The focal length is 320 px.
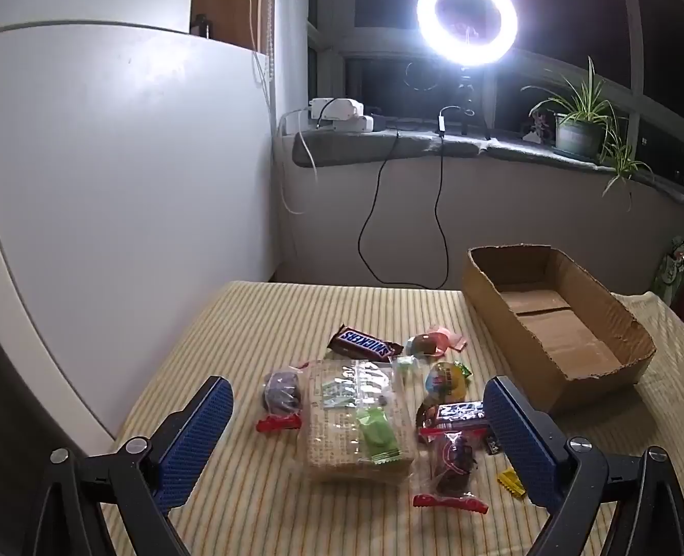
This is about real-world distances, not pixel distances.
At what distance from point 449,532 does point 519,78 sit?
1.586 metres

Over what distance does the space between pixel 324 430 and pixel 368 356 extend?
0.379 ft

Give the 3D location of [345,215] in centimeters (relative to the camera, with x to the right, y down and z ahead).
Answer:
(0.8, -14.5, 72.0)

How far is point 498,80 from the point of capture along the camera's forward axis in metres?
1.087

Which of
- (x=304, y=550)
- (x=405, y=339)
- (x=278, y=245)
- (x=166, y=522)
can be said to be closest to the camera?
(x=166, y=522)

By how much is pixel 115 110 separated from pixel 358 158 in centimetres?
51.7

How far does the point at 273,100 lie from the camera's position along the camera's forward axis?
0.622 m

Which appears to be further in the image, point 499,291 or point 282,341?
point 499,291

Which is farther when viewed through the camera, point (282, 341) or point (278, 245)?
point (278, 245)

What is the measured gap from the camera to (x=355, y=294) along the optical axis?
1.446 feet

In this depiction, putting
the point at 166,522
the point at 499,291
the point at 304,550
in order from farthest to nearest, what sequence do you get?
the point at 499,291, the point at 304,550, the point at 166,522

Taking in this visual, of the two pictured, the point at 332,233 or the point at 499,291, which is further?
the point at 332,233

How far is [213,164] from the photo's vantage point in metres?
0.452

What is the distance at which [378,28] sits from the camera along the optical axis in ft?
3.478

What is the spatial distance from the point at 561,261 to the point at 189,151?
577mm

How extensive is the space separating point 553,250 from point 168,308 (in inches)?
22.53

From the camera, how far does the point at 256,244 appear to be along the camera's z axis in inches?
25.47

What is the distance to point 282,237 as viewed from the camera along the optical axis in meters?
0.778

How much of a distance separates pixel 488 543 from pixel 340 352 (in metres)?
0.245

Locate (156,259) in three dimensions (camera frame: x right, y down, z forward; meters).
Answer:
(-0.231, -0.024, 0.344)

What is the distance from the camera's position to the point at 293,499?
19.6 cm

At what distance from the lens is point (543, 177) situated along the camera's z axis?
0.607 m

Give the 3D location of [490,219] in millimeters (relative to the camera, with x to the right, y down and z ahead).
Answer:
(348, -142, 678)
